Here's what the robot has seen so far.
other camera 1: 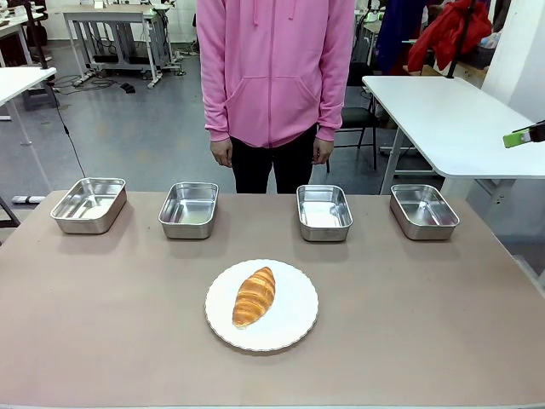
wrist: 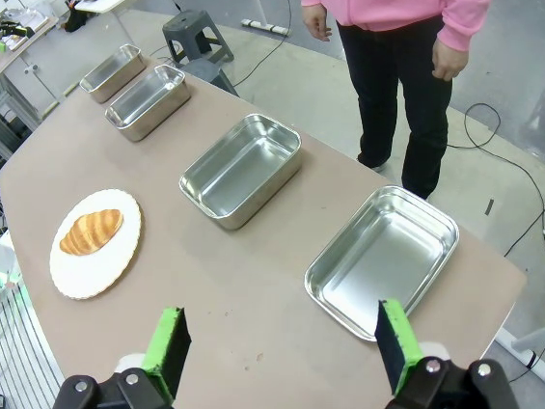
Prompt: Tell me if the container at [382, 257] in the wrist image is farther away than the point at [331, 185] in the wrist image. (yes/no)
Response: no

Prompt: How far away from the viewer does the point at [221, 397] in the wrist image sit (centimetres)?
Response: 40.3

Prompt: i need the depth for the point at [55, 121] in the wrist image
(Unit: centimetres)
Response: 88.0

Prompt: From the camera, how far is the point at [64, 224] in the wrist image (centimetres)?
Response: 62.2

